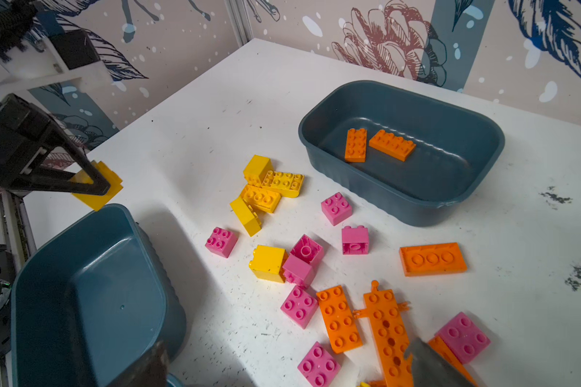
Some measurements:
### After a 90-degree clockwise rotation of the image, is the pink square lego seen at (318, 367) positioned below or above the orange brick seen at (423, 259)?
Above.

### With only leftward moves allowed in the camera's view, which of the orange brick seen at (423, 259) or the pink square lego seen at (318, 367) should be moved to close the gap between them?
The orange brick.

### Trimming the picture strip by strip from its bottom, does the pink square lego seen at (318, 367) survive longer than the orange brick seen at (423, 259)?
No.

